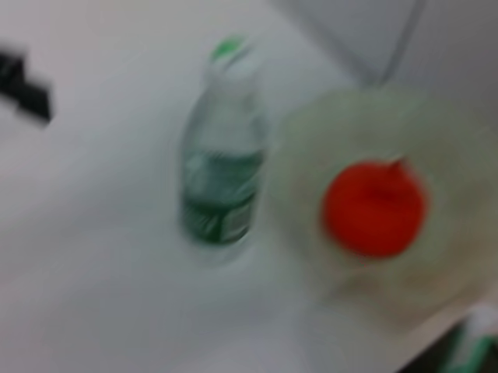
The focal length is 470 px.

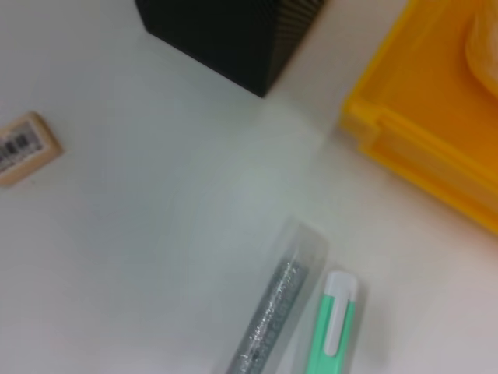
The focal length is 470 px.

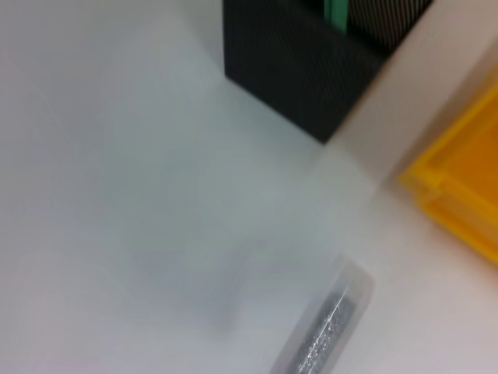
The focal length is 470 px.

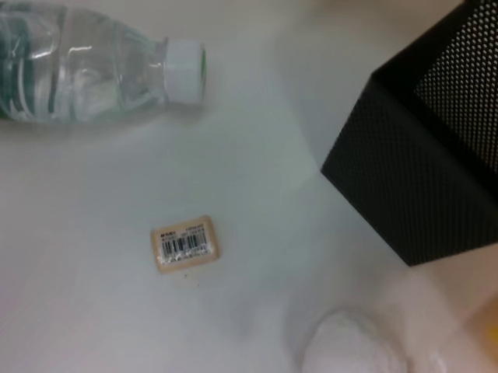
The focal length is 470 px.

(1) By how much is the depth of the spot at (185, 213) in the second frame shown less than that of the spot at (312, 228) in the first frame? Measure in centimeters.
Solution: 18.2
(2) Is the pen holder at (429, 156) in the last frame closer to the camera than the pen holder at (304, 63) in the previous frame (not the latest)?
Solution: Yes
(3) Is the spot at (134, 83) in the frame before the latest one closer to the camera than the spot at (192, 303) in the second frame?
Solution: No
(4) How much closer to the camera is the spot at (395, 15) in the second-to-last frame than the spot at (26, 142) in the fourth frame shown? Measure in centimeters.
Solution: 3.5
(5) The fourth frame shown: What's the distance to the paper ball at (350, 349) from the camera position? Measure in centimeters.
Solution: 24.1
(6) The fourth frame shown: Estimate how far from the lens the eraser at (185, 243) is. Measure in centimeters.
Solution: 24.8
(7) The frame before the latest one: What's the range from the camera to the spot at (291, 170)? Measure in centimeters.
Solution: 26.2
